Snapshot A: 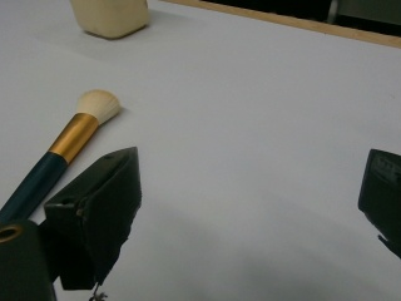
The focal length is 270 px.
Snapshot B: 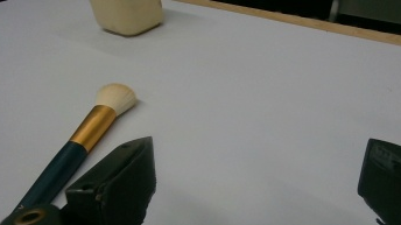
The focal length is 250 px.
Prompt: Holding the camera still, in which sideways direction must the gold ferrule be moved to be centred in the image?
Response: Right.

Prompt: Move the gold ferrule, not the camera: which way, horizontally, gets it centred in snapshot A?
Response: Right.

